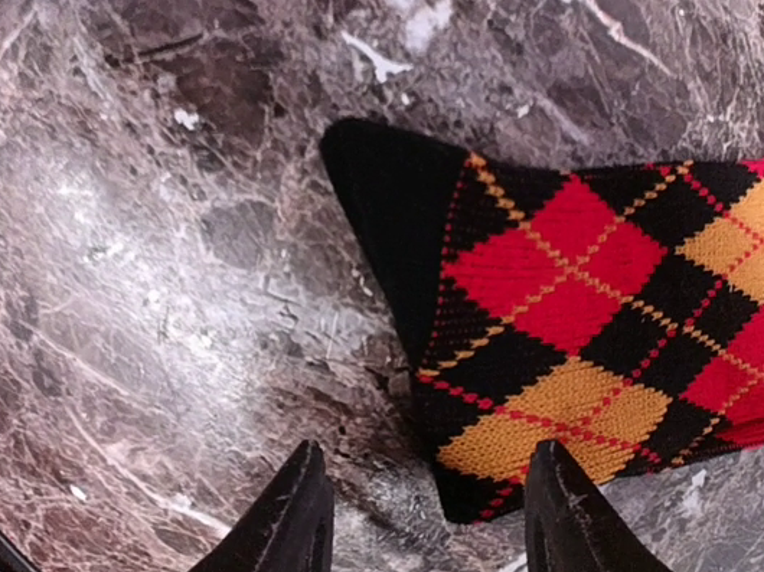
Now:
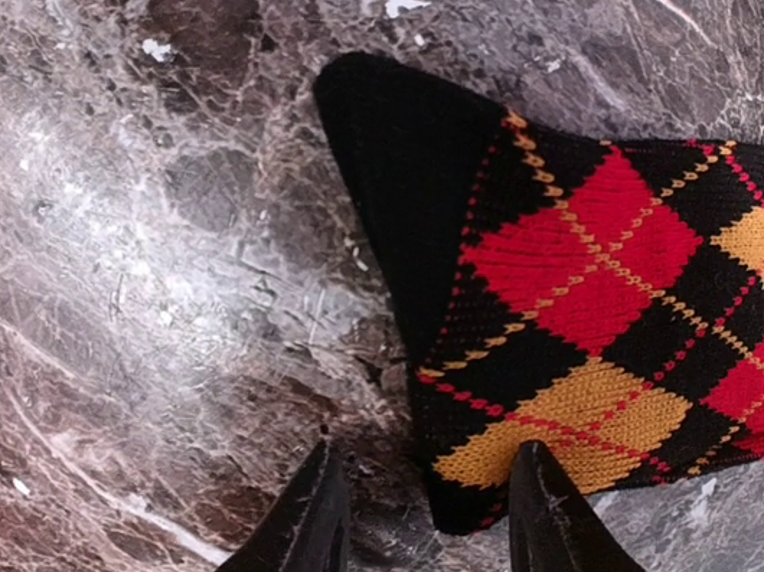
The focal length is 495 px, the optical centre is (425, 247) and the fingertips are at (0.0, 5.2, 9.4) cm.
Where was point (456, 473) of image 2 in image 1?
[454, 462]
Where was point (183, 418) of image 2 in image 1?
[223, 425]
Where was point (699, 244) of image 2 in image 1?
[664, 254]
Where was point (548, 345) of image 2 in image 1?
[528, 345]
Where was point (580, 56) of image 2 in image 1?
[546, 100]
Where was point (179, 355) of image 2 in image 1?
[218, 371]
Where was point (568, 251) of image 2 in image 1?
[537, 265]
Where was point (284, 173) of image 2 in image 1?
[299, 218]
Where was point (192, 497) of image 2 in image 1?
[231, 494]
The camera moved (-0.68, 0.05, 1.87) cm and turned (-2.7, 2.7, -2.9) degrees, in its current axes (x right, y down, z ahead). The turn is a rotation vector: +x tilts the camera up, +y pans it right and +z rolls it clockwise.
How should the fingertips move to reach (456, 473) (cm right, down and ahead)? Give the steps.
In image 1: (454, 462)
Lens distortion: large, but it mostly cancels out here
Without the rotation = (454, 462) rotated by (2.7, -2.7, 2.9) degrees = (420, 435)
Parallax in y = 435 - 473 = -38 px
Pixels from centre = 435 - 247 = 188 px
Depth = (focal length * move down - pixels from centre * move ahead) / parallax = (495 * 0.05 - 188 * 1.87) / (-38) = (24.75 - 351.56) / (-38) = -326.81 / (-38) = 8.6 cm
Right of the camera ~ 0.6 cm
Down from the camera ~ 4.2 cm
Offset = (right, down, depth) - fingertips = (0.6, 4.2, 8.6) - (0.0, 5.2, 9.4) = (0.6, -1.0, -0.8) cm
Between the fingers? maybe
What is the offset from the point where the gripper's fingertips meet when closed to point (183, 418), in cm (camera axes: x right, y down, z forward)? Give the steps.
In image 1: (223, 425)
Lens distortion: large, but it mostly cancels out here
Without the rotation = (223, 425) rotated by (2.7, -2.7, 2.9) degrees = (190, 391)
Parallax in y = 391 - 418 = -27 px
Pixels from centre = 391 - 247 = 144 px
Depth = (focal length * move down - pixels from centre * move ahead) / parallax = (495 * 0.05 - 144 * 1.87) / (-27) = (24.75 - 269.28) / (-27) = -244.53 / (-27) = 9.1 cm
Right of the camera ~ -5.0 cm
Down from the camera ~ 3.6 cm
Offset = (right, down, depth) - fingertips = (-5.0, 3.6, 9.1) - (0.0, 5.2, 9.4) = (-5.0, -1.6, -0.3) cm
Between the fingers? no
